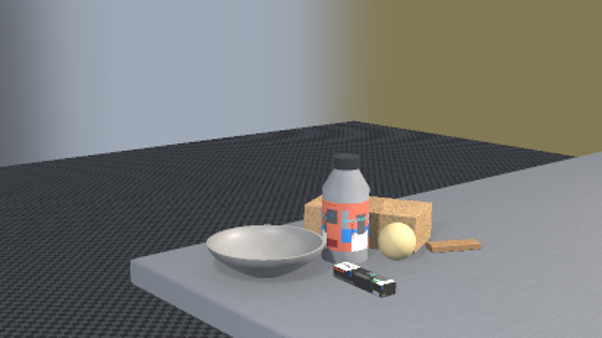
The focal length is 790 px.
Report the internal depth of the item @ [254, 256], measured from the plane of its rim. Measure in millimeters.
around 30 millimeters
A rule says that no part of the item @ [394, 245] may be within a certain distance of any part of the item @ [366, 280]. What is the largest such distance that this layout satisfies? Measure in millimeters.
around 56 millimeters
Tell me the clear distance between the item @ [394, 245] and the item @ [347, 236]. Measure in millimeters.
around 11 millimeters
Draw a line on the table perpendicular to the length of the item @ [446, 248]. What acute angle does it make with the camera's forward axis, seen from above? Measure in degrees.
around 14°
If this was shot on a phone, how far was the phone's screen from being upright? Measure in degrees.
around 12°
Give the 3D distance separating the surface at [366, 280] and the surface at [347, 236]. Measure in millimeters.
around 89 millimeters
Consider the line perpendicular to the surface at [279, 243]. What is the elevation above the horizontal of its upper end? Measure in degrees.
around 51°
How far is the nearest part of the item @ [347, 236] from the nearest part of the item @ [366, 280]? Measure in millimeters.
around 31 millimeters
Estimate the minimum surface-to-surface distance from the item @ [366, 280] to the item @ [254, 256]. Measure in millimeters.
around 19 millimeters
